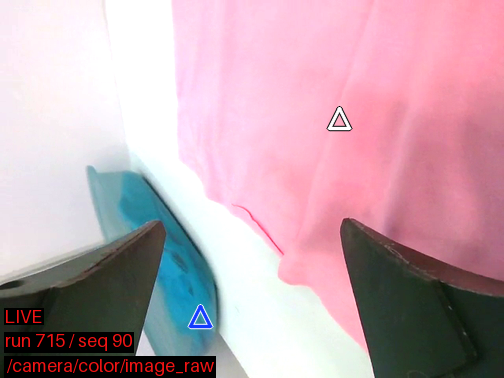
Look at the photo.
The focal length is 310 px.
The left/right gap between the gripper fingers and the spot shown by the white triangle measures 47 millimeters right.
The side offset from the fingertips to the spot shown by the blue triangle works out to 68 millimeters left.
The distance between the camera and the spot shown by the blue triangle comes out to 403 millimeters.
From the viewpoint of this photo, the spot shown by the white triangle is 163 millimeters away.
